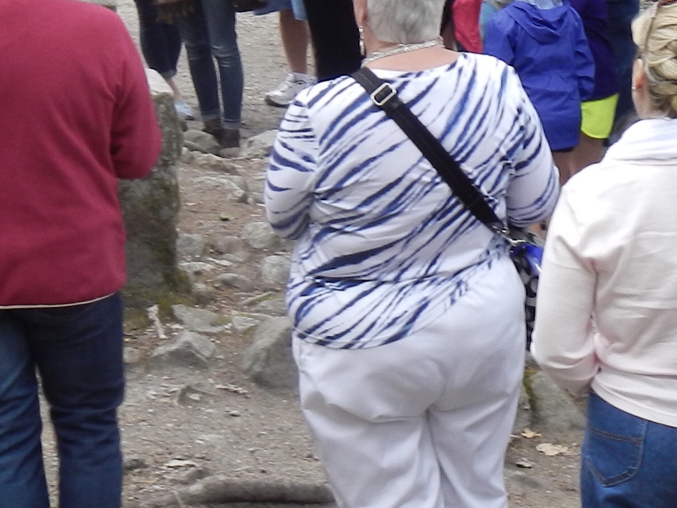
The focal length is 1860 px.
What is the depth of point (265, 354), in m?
6.551
